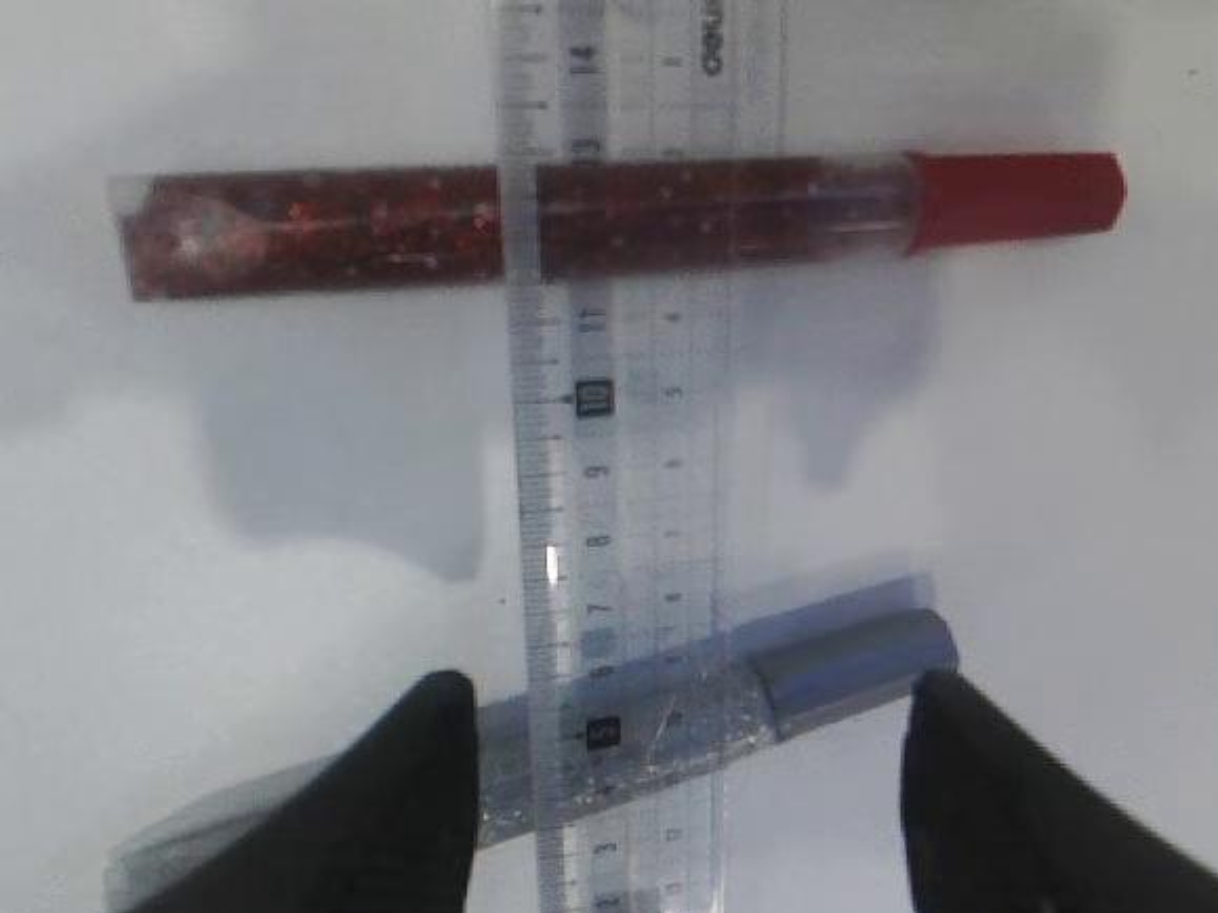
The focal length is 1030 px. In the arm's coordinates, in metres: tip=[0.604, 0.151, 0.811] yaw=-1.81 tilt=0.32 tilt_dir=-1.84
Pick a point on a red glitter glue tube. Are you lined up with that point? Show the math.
Red glitter glue tube: pixel (226, 232)
Going straight down, the gripper lands at: (606, 584)
Offset right in the image ≈ -0.045 m
Offset up in the image ≈ 0.056 m
Image right, in the arm's axes = (cos(yaw), sin(yaw)) = (cos(-1.81), sin(-1.81)) = (-0.237, -0.972)
Image up, in the arm's axes = (-sin(yaw), cos(yaw)) = (0.972, -0.237)
Move = offset right × image right + offset up × image up = -0.045 × (-0.237, -0.972) + 0.056 × (0.972, -0.237) = (0.065, 0.030) m
Goal = tip + move = (0.604, 0.151) + (0.065, 0.030) = (0.669, 0.181) m
Distance to move = √(0.065² + 0.030²) = 0.072 m
Lined up (within 0.02 m)? 0.072 ≥ 0.02, so no
